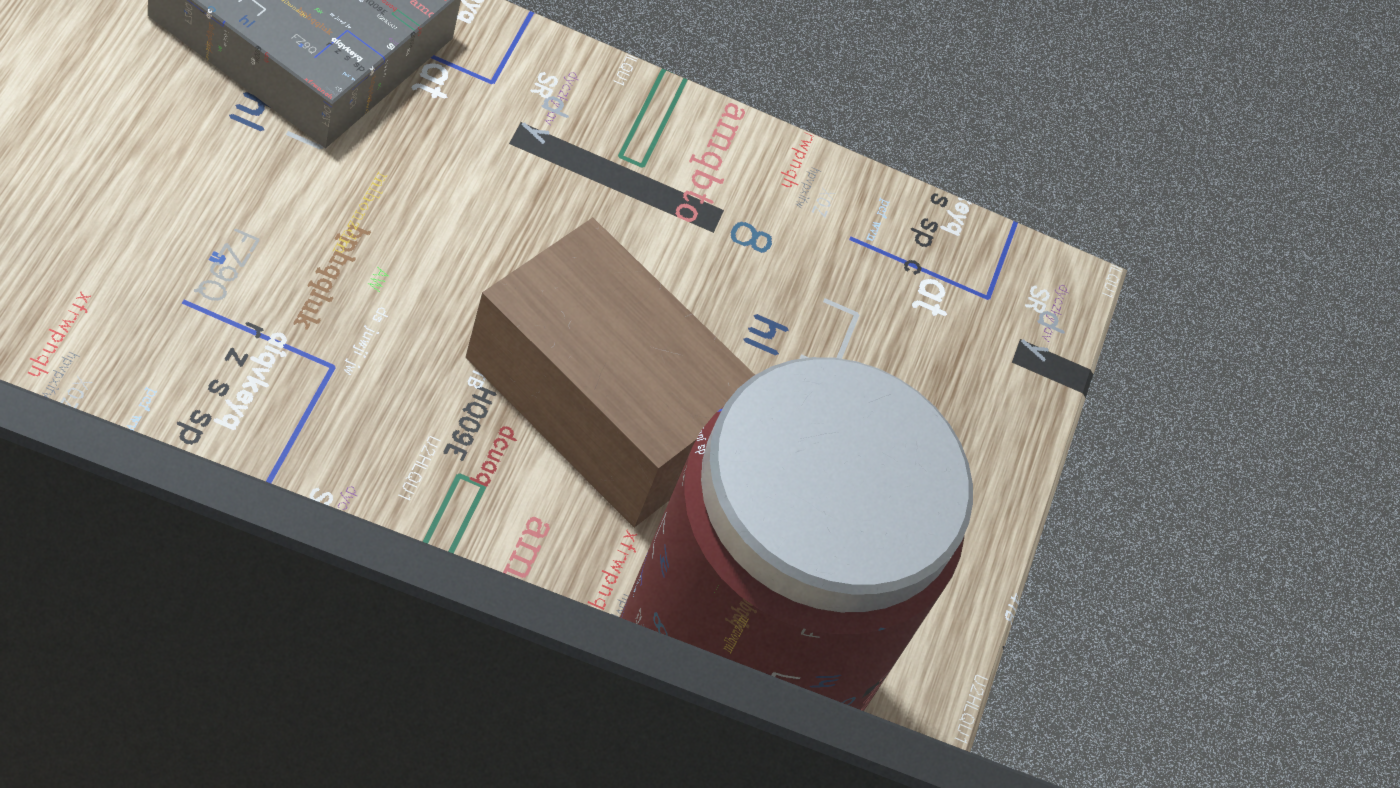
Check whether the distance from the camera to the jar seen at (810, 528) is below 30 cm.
no

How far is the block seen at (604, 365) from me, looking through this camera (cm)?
81.4 cm

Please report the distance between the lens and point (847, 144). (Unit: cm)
207.9 cm

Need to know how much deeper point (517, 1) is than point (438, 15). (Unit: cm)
118.4 cm

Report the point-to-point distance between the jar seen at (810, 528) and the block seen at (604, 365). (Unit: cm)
15.9 cm

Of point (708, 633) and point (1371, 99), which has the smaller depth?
point (708, 633)

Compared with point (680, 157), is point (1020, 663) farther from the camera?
yes

